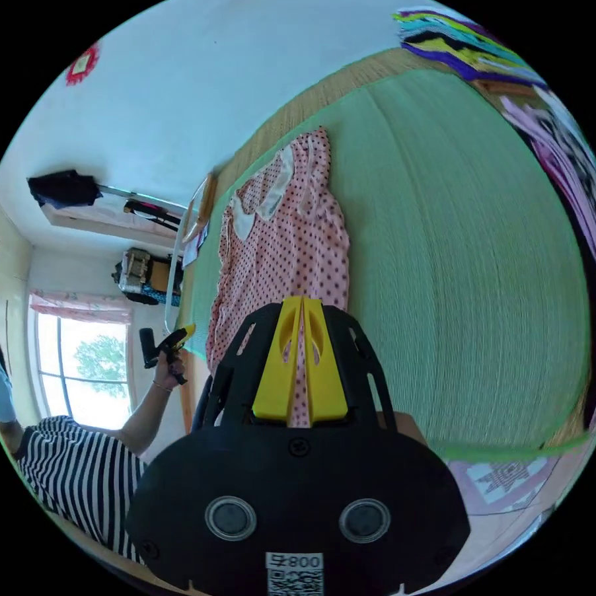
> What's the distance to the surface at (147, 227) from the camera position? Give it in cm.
About 226.7 cm.
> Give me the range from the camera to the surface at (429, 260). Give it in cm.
About 27.0 cm.
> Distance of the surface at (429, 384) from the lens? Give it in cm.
About 23.7 cm.
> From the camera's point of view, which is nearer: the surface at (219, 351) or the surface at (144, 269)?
The surface at (219, 351).
